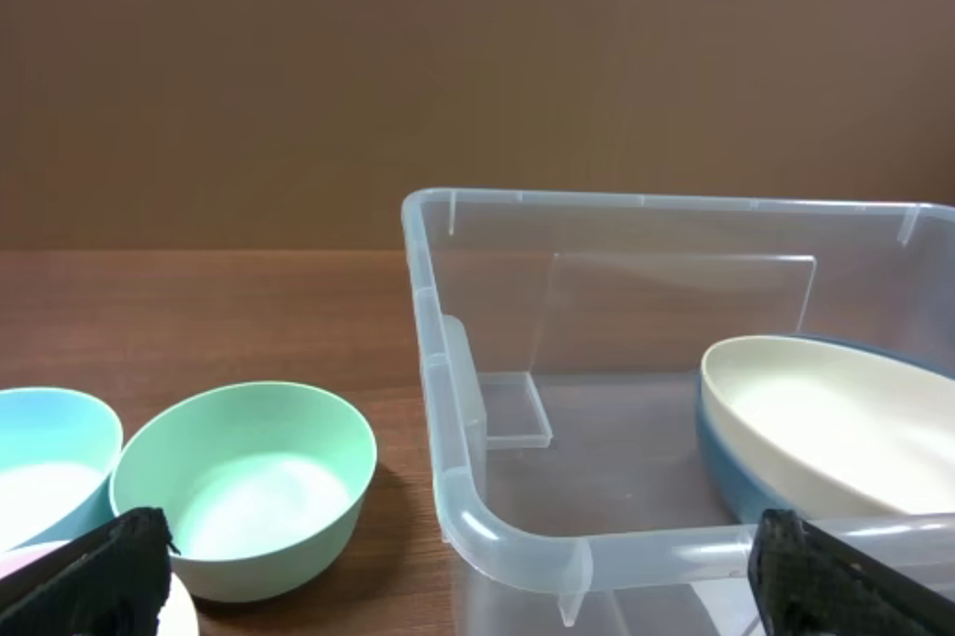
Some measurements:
Can you say whether the gripper must move left to come in line with the white bowl at (870, 437), which is not moving? True or false?
False

is the pale green cup too far away for the fingertips if they can only reach 0.1 m? True or false?
True

For the container at (581, 288) to end up at the white bowl at (870, 437), does it shift right or left?
right

Relative to the photo, should the white bowl at (870, 437) be pushed down or up so it arrives at the container at (581, 288)?
up

Is advancing the gripper 0.43 m enough to take its fingertips past the white bowl at (870, 437)? True or false?
True

